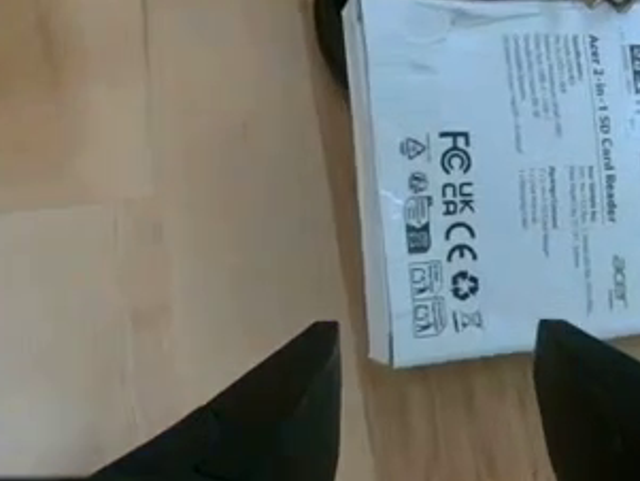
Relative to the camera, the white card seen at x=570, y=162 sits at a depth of 161 millimeters.
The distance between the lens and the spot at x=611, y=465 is 77 millimeters.
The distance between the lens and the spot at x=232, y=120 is 189 millimeters.
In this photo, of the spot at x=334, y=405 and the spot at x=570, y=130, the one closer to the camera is the spot at x=334, y=405.
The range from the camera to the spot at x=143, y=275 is 176 millimeters.
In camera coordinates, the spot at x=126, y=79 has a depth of 189 millimeters.
